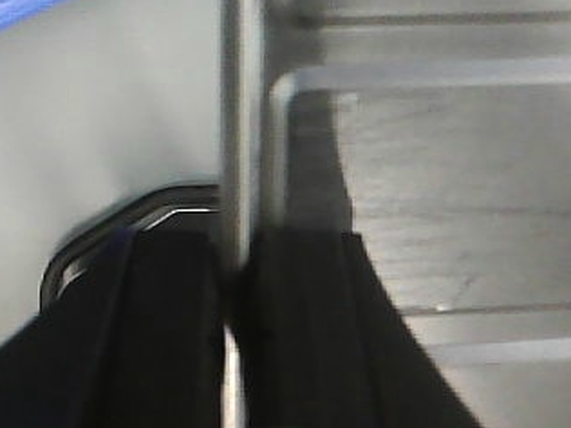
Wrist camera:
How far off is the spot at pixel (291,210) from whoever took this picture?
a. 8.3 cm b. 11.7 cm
b

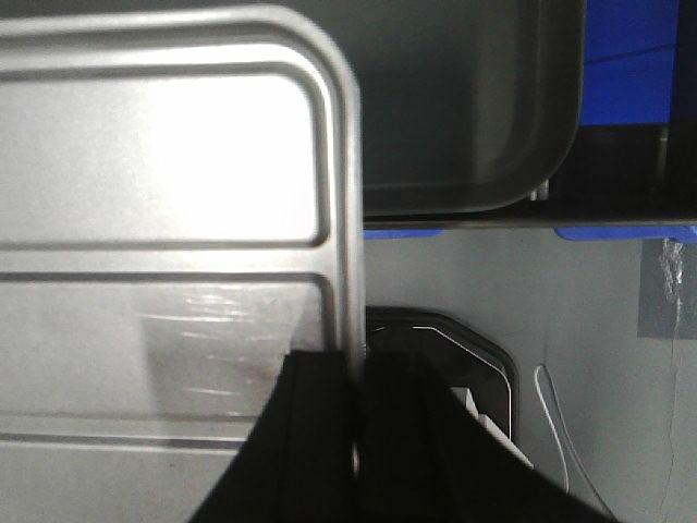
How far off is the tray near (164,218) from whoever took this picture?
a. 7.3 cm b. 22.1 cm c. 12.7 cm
c

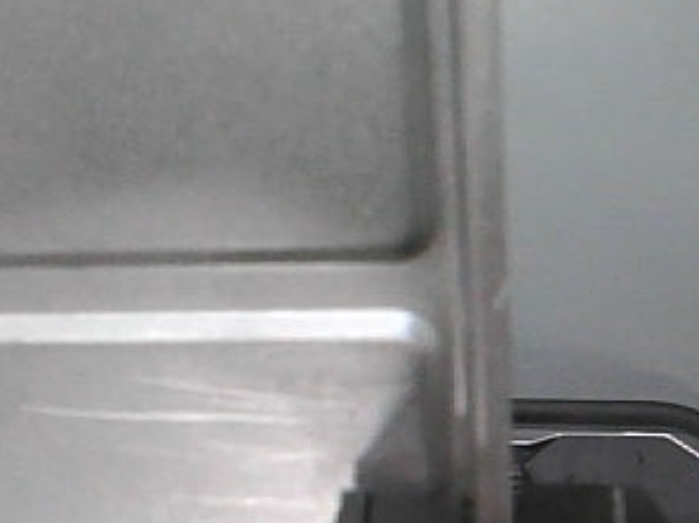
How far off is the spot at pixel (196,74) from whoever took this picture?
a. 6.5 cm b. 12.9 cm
b

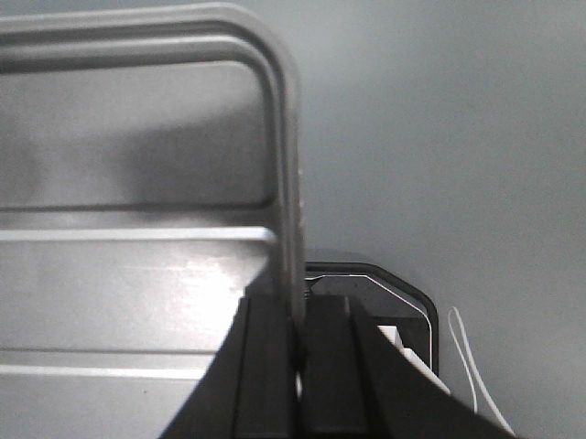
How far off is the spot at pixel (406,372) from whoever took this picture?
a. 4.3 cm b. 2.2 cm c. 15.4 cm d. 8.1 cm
d

